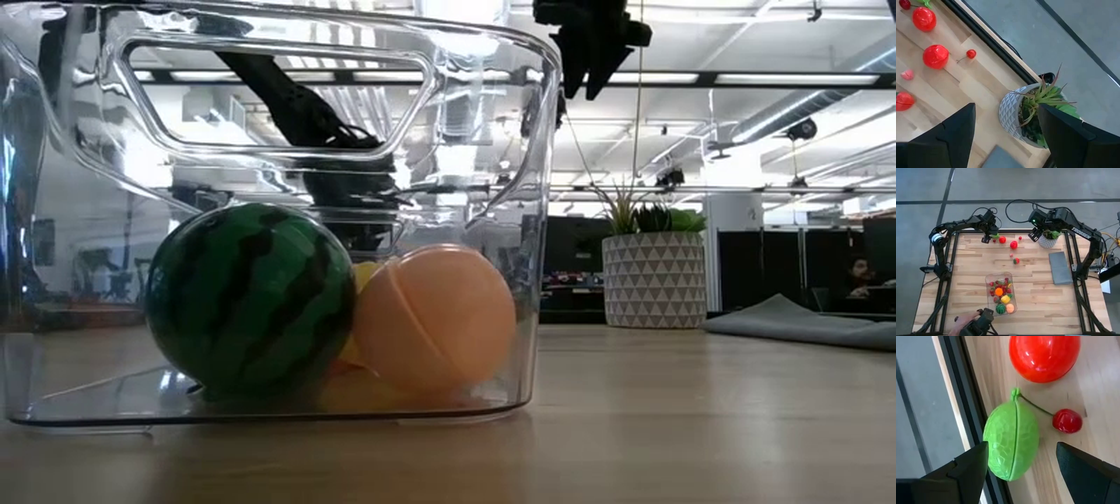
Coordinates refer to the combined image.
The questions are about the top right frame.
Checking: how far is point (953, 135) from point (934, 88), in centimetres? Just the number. 34.1
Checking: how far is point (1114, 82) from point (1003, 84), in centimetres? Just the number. 181.6
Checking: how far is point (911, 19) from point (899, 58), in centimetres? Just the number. 10.6
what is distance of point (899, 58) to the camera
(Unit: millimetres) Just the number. 343
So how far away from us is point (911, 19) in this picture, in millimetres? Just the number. 363
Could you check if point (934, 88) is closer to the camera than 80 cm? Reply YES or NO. YES
